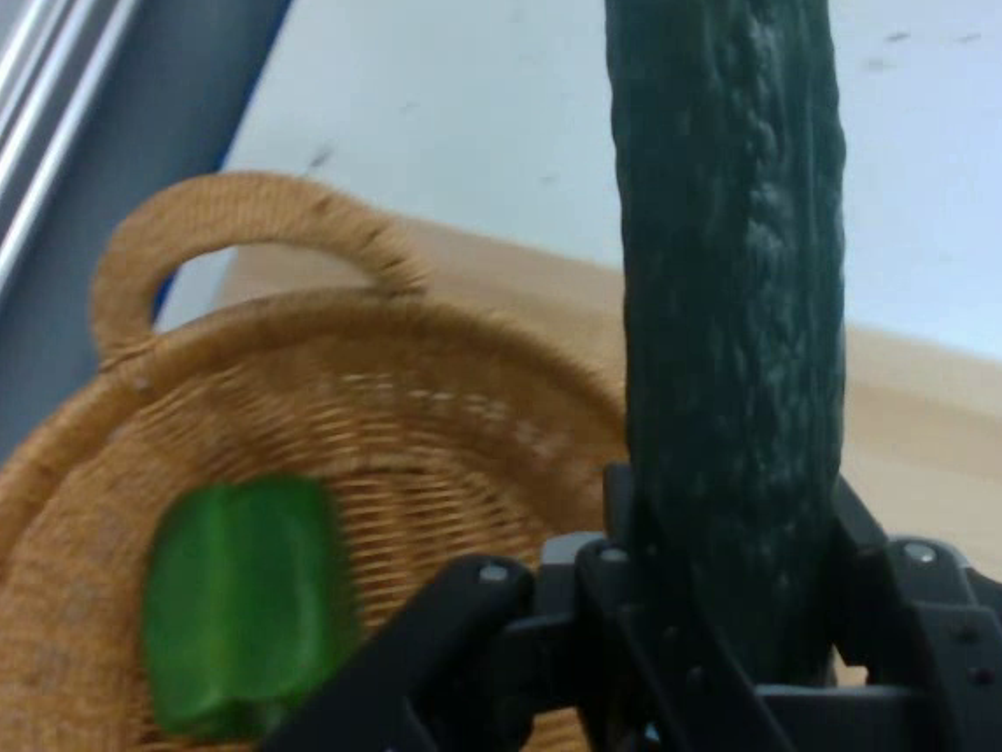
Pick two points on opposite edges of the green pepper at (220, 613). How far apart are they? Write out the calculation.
Real span ≈ 6.8 cm
Endpoints: (140, 626), (354, 593)
Span in the image = sqrt((354 - 140)^2 + (626 - 593)^2) = 217 px
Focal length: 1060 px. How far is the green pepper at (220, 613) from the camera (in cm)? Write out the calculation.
Depth = focal length * real span / span in the image = 1060 * 6.8 / 217 = 33.2 cm
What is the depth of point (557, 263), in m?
0.432
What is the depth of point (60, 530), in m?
0.358
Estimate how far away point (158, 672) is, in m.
0.331
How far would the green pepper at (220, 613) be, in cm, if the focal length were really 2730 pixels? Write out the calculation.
Depth = focal length * real span / span in the image = 2730 * 6.8 / 217 = 85.5 cm
